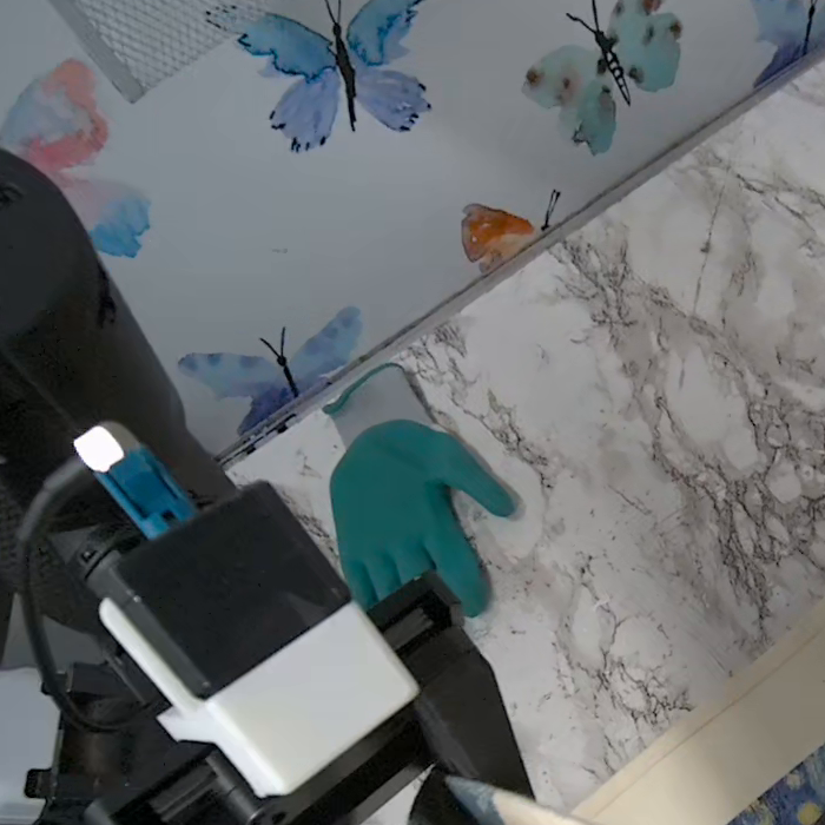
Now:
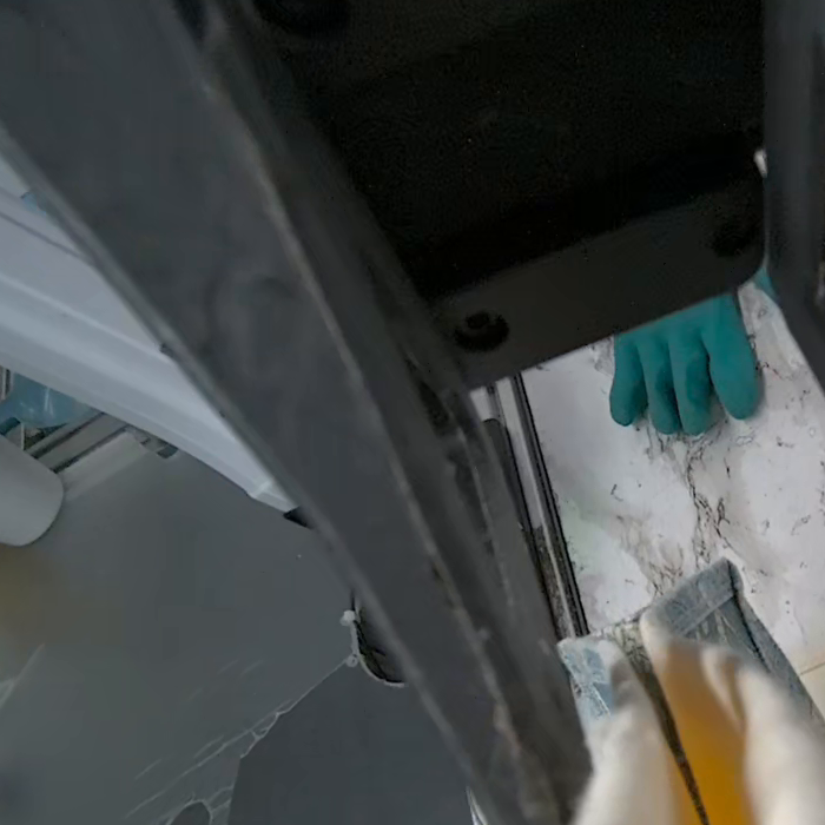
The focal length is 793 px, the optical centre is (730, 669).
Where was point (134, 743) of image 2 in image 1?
out of view
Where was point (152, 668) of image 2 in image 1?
out of view
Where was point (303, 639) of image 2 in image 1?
out of view
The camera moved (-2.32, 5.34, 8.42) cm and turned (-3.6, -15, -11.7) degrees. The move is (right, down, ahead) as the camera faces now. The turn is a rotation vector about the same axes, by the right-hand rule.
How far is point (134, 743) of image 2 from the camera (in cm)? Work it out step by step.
Match in image 1: out of view, so can't triangulate
Depth by eye ≈ 57.2 cm
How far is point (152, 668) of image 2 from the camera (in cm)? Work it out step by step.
Match in image 1: out of view, so can't triangulate
Depth by eye ≈ 58.9 cm
